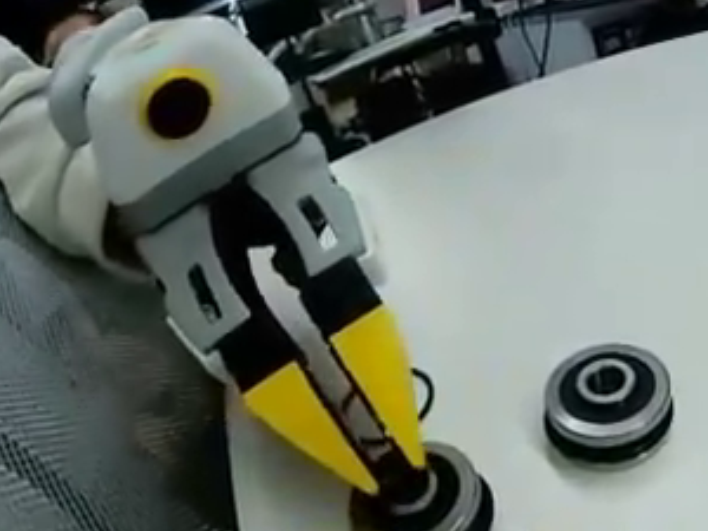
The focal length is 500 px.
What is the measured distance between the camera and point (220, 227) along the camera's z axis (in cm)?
17.3

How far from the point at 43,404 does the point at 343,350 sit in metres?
0.141

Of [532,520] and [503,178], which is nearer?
[532,520]

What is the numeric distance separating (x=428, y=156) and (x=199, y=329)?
38.3cm

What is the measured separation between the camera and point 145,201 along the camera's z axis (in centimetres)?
14.9

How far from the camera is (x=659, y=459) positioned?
125 mm

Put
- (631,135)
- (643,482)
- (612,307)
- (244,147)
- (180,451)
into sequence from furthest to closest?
(631,135) > (180,451) > (612,307) > (244,147) > (643,482)

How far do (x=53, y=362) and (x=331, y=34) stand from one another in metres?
4.024

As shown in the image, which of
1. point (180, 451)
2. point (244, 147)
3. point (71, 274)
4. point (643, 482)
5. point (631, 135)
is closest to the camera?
point (643, 482)

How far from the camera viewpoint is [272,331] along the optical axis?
158 mm

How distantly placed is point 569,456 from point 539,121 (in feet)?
1.345

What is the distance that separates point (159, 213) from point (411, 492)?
0.389 feet

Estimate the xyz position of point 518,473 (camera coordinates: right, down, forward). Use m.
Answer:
(0.052, 0.068, 0.147)

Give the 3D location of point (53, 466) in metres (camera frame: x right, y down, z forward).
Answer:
(-0.125, 0.075, 0.164)

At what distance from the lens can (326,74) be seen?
782mm

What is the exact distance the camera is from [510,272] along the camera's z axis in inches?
9.91

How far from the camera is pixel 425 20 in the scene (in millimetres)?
832

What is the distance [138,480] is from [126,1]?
17.348ft

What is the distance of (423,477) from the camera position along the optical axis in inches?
5.43

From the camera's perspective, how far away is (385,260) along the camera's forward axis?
32.5cm

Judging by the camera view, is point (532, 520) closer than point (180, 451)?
Yes

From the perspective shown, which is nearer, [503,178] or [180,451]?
[180,451]

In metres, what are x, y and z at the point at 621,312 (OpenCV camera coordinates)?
(0.112, 0.019, 0.189)
